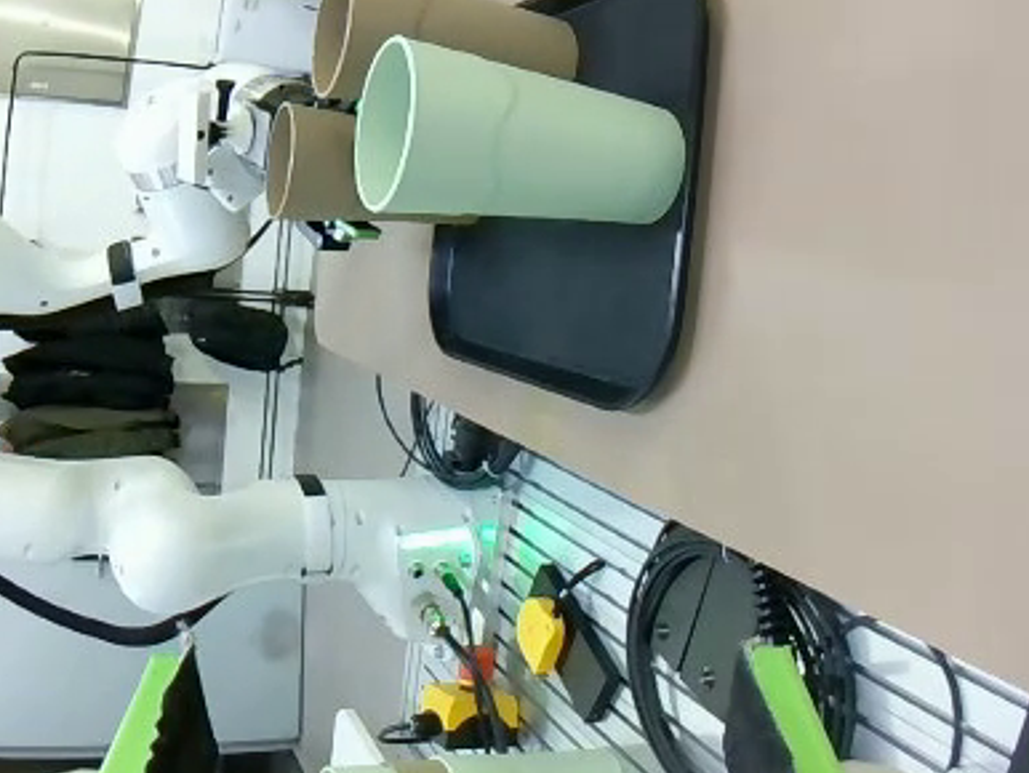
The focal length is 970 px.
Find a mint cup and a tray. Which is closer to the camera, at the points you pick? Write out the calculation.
Mint cup: pixel (467, 134), depth: about 43.4 cm
Tray: pixel (566, 307), depth: about 61.0 cm
Compare the depths: 43.4 < 61.0
Closer to the camera: mint cup
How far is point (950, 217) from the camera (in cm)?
33.2
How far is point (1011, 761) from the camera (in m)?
0.415
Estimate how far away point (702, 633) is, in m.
0.676
